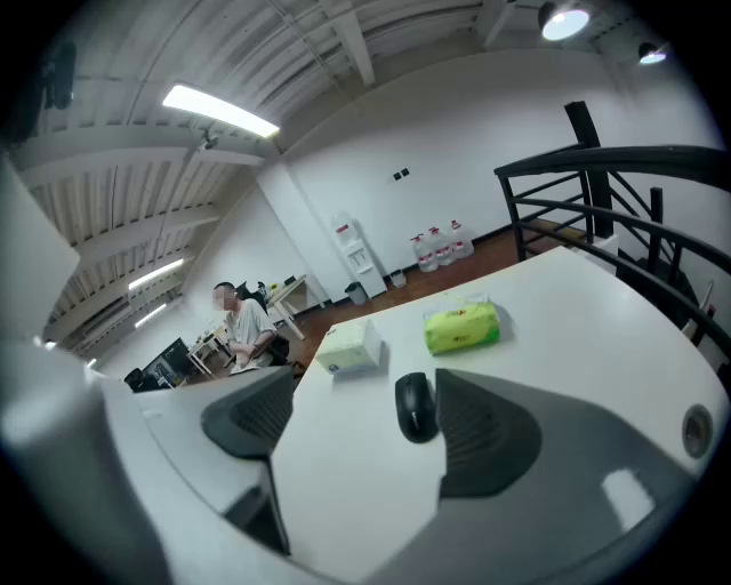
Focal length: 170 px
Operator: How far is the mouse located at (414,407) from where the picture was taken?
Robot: Maybe 0.214 meters.
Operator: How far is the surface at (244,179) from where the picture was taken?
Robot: Maybe 2.477 meters.
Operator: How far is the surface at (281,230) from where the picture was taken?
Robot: Maybe 2.764 meters.
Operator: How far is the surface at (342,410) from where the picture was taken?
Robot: Maybe 0.303 meters.
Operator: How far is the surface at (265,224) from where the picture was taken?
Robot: Maybe 2.773 meters.
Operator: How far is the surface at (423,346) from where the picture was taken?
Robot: Maybe 0.349 meters.
